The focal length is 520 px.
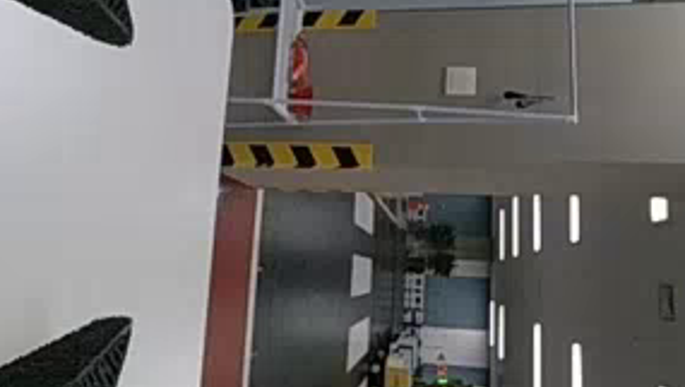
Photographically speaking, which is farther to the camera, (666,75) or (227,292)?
(227,292)

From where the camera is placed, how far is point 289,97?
2153 millimetres

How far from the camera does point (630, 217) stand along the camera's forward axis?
4550 mm

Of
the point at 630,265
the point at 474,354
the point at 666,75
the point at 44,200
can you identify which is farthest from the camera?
the point at 474,354

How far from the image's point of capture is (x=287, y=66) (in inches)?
82.78

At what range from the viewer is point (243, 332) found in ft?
10.132

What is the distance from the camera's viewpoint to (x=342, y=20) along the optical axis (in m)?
2.389

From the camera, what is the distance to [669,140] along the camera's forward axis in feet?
6.646

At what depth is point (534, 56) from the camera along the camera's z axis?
7.200 feet

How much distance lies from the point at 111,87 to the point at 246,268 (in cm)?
274.4

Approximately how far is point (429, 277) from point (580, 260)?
25.132 ft

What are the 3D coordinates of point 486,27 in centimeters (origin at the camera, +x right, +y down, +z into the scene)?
(63.0, -72.6, 225.7)

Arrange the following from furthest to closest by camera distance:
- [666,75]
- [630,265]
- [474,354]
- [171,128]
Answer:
[474,354]
[630,265]
[666,75]
[171,128]

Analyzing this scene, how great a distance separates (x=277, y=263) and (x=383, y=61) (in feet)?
6.412

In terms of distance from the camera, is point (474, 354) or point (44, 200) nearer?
point (44, 200)

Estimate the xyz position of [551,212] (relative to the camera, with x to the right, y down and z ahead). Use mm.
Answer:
(3126, 287, 7793)

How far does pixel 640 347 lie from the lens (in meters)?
4.243

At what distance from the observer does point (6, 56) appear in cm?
34.4

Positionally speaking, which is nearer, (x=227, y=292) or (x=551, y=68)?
(x=551, y=68)

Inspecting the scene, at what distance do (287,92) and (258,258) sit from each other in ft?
4.933

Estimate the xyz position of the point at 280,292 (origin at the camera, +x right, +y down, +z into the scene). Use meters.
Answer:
(-0.461, 0.726, 3.860)

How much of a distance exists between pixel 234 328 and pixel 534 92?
200.1 centimetres

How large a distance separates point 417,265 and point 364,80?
12225mm
